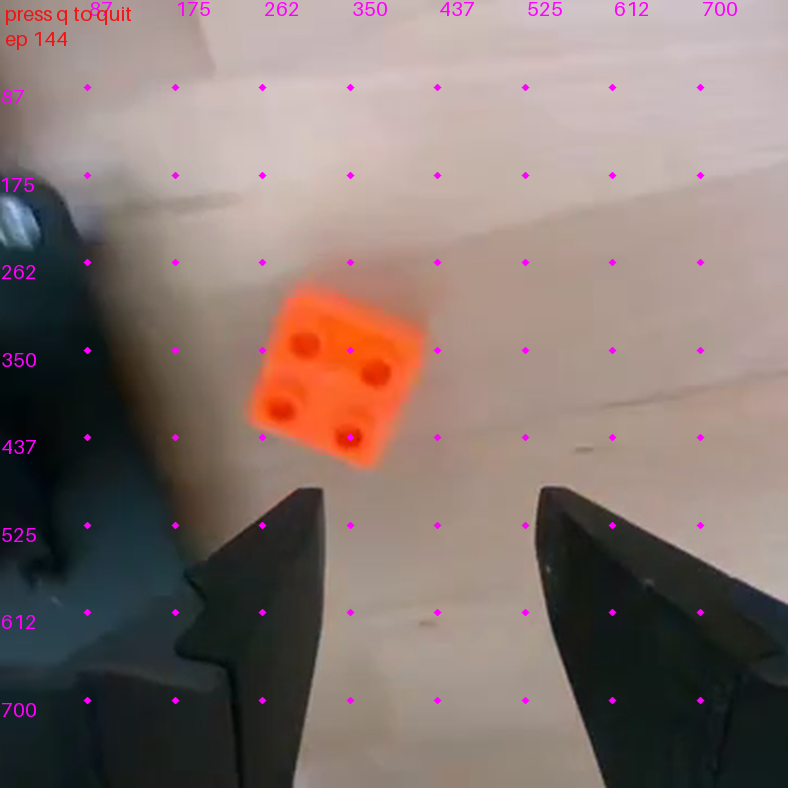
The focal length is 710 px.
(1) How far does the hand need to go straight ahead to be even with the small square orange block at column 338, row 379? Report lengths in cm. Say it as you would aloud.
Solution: Six centimetres.
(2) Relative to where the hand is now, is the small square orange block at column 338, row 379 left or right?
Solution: Left.
